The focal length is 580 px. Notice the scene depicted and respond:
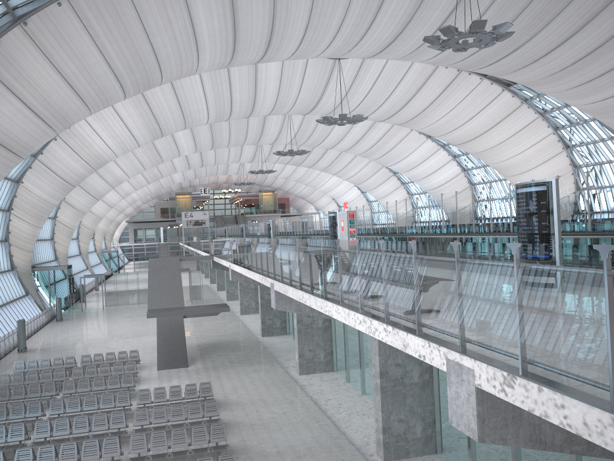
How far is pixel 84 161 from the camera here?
149 ft

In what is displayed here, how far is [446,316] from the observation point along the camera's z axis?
577 centimetres

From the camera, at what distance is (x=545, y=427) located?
5.49 meters

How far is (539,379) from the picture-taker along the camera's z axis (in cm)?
436

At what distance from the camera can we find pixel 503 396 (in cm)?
487

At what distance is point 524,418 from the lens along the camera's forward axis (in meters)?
5.44

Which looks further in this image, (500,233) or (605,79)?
(605,79)

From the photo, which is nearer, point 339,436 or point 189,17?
point 339,436

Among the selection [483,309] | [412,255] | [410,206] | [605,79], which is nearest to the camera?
[483,309]

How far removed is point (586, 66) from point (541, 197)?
30.6 meters

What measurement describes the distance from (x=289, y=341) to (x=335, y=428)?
15.2 meters

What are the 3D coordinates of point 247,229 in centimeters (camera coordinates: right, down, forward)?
(-656, -11, 6404)

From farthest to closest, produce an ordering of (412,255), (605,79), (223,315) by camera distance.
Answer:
(223,315) → (605,79) → (412,255)

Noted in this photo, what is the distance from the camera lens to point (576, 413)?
4.01 m

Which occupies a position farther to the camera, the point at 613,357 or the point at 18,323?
the point at 18,323

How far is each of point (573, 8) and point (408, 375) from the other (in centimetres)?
2512

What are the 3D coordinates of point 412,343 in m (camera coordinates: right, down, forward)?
(1.20, 1.29, 6.66)

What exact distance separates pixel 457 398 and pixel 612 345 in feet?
7.46

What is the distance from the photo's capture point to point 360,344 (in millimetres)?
21966

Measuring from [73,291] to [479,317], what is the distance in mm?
50823

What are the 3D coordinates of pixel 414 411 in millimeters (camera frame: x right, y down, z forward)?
(2919, 4932, 15889)

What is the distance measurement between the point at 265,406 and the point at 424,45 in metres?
23.9

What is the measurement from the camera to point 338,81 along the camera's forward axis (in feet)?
156
